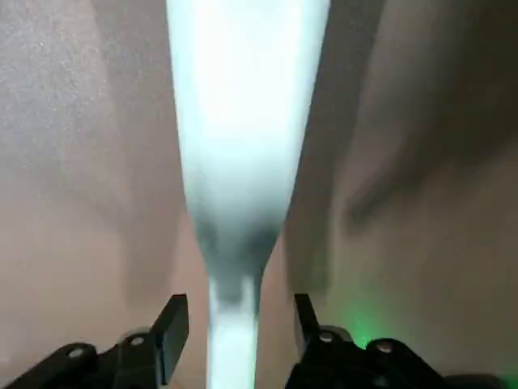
**The gripper needs to line up with the narrow handle near (232, 323); what side-to-side move does that take, in m?**
0.003m to the left

**How far off is the narrow handle near (232, 323) from whoever took this picture, in m?**
0.137m

